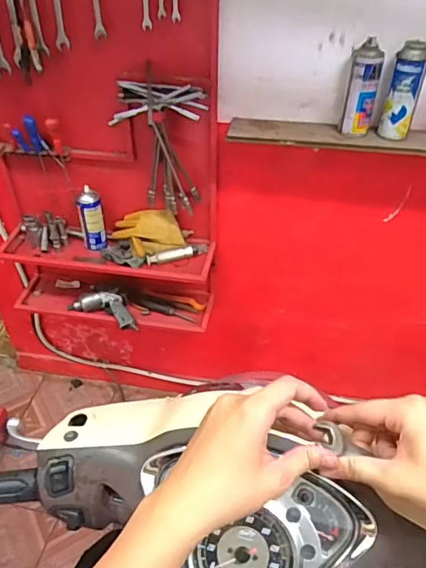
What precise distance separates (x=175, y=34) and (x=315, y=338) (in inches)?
36.71

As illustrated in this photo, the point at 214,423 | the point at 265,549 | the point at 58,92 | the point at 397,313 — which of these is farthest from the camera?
the point at 397,313

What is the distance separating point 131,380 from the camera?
6.061 ft

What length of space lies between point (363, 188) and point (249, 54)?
16.56 inches

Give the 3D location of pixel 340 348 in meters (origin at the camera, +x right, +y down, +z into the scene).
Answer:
(0.402, 0.204, 1.561)

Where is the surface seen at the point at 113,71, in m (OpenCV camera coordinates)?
(-0.219, -0.459, 1.127)

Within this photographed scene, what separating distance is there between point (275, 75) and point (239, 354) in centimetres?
86.1

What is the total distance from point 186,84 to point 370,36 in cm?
37.9

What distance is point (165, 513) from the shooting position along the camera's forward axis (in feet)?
1.086

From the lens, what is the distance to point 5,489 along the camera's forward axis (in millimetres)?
466

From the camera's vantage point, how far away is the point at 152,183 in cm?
126.2

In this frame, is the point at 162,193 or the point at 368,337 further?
the point at 368,337

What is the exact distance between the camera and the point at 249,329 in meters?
1.590

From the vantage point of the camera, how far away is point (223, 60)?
3.598ft

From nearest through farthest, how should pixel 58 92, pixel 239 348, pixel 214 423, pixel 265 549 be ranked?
pixel 214 423 < pixel 265 549 < pixel 58 92 < pixel 239 348

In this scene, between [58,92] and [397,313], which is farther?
[397,313]

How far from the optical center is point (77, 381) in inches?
74.70

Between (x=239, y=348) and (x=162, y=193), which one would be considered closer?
(x=162, y=193)

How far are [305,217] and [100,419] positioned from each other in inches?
38.79

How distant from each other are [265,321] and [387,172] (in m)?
0.574

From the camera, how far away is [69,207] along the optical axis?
1.364 m

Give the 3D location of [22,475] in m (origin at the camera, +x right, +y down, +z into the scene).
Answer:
(-0.188, 0.189, 0.471)

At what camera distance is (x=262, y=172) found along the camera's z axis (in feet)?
4.120
